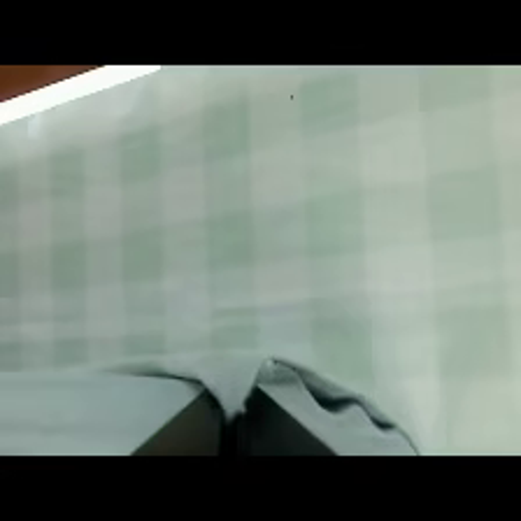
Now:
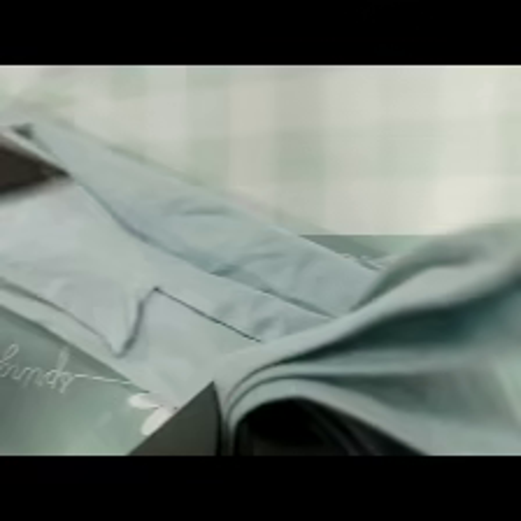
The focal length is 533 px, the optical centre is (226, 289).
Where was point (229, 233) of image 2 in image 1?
out of view
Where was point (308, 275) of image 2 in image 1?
out of view
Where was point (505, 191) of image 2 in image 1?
out of view
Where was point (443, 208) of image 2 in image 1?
out of view
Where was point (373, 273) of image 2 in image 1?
out of view
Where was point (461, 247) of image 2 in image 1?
out of view
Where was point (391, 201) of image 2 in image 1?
out of view
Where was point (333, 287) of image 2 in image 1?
out of view
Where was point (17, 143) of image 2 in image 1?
out of view
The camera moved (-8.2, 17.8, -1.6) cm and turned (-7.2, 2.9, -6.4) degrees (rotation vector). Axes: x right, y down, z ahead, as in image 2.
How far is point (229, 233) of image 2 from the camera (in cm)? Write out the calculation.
In image 1: out of view, so can't triangulate
Depth by eye: about 42.2 cm
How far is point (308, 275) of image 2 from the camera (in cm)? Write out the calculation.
In image 1: out of view, so can't triangulate
Depth by eye: about 39.4 cm
